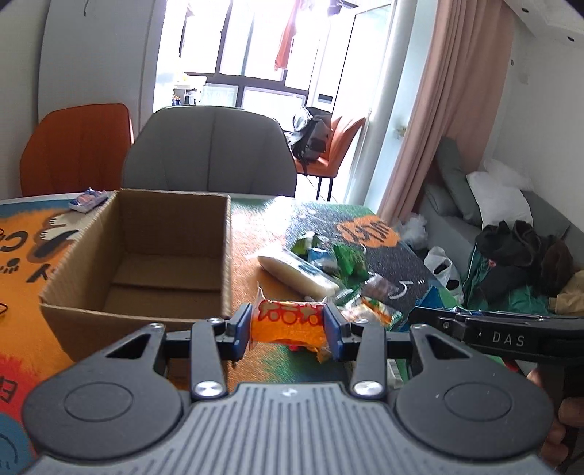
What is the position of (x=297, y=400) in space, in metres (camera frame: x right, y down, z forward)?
(0.002, 0.036, 0.056)

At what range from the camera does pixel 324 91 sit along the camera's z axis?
288.6cm

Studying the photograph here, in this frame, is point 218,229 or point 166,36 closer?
point 218,229

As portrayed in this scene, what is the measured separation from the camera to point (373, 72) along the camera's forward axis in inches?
67.05

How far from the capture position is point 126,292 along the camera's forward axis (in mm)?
287

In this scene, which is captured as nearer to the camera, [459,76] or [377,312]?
[377,312]

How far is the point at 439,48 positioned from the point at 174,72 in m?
1.667

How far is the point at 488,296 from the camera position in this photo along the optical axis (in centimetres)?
126.6

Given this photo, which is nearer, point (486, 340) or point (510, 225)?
point (486, 340)

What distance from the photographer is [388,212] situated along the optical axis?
198.1 centimetres

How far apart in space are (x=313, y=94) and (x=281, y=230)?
2.995 metres

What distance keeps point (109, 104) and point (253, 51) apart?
8.429ft

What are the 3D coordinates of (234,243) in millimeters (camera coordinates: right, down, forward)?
(-87, -5, 431)

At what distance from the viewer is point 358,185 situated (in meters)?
2.016

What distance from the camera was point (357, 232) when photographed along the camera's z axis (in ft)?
1.799

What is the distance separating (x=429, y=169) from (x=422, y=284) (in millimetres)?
1804

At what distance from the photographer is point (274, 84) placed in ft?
9.268
